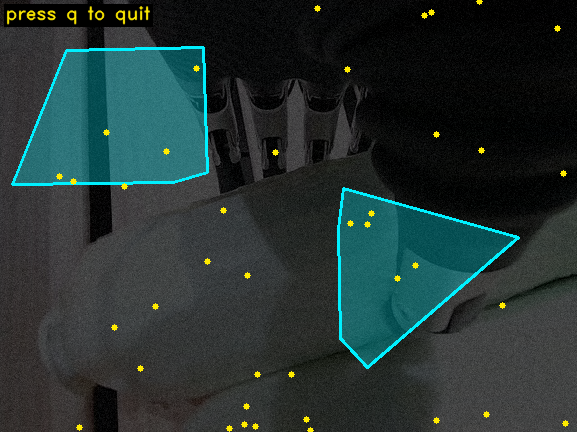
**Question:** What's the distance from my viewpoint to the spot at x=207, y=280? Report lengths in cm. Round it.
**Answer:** Approximately 10 cm.

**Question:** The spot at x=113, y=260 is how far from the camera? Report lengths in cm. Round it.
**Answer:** About 10 cm from the camera.

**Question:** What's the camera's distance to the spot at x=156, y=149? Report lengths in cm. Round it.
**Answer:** I'd say 16 cm.

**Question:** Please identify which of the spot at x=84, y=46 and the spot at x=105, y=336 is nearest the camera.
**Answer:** Going with the spot at x=105, y=336.

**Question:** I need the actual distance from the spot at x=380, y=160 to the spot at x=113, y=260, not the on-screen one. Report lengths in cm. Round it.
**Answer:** It's about 10 cm.

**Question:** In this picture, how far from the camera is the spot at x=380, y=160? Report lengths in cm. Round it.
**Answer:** Maybe 6 cm.

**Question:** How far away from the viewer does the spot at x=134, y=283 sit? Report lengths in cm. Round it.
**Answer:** It's 10 cm away.

